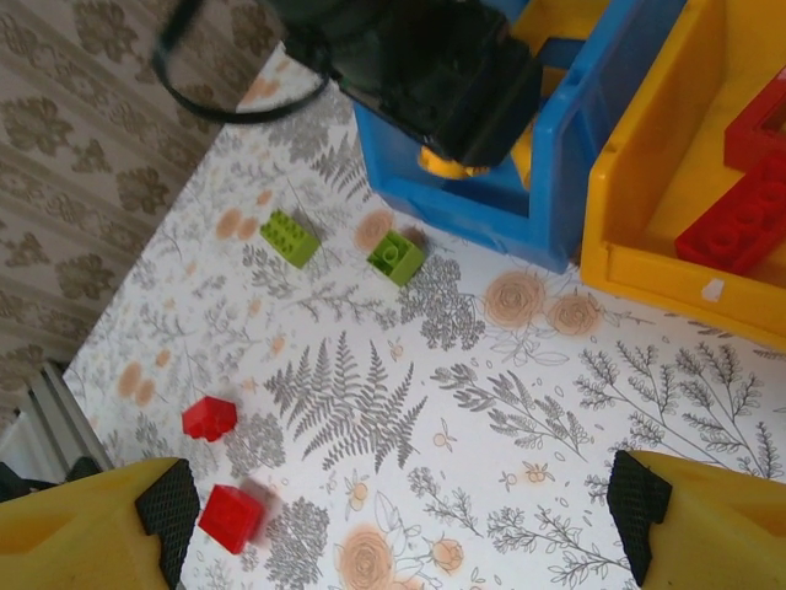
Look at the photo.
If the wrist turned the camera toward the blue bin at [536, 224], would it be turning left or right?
right

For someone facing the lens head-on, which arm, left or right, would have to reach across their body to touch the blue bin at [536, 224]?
right

